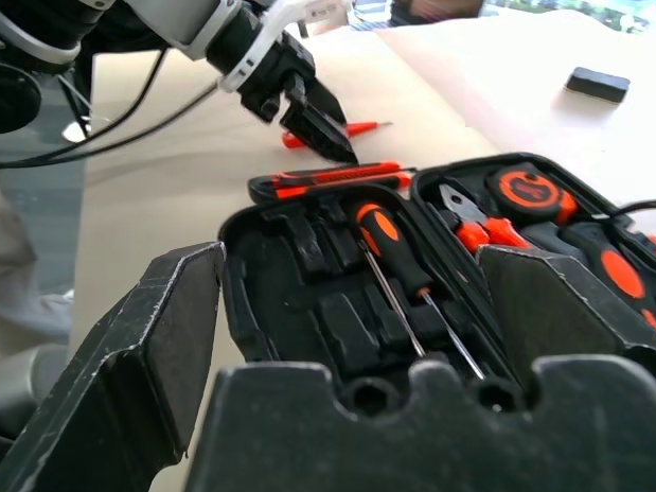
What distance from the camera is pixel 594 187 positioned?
0.321 metres

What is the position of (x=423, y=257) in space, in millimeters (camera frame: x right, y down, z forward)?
(62, 7, 274)

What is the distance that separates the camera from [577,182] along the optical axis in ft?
1.048

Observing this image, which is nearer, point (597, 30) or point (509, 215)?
point (509, 215)

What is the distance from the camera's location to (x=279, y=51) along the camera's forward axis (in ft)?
0.998

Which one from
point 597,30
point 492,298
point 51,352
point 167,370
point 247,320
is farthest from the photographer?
point 597,30

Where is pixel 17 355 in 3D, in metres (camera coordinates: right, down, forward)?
(-0.270, 0.096, 0.359)

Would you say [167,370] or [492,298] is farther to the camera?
[492,298]

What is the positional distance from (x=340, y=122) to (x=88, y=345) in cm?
31.6

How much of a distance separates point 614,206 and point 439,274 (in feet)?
0.496

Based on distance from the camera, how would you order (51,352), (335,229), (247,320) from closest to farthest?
(247,320) < (335,229) < (51,352)

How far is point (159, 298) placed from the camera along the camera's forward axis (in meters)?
0.065

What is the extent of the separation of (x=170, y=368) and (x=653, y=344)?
0.070m

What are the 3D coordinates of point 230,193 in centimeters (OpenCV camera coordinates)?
(-8.0, -4.3, 34.3)

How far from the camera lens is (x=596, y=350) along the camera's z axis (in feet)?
0.205

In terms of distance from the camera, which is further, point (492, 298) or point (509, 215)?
point (509, 215)

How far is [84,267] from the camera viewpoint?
0.292 metres

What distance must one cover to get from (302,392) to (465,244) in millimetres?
251

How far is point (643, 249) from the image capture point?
0.890ft

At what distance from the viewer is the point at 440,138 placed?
1.259 ft

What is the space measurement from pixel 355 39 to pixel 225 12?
0.340 m

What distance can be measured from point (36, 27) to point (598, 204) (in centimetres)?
40.3

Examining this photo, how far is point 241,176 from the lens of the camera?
357 millimetres
